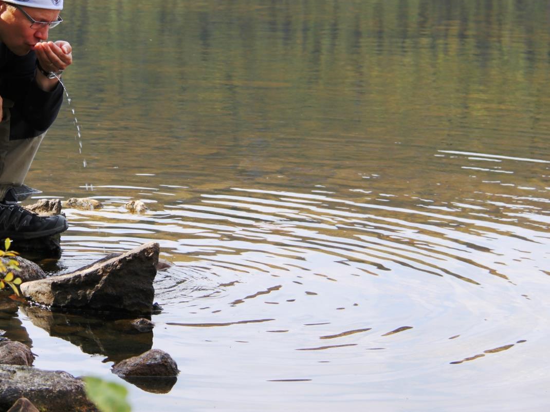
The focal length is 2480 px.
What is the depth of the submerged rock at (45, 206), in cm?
1419.5
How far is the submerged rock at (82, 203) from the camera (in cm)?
1504.7
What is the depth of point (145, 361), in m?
9.75
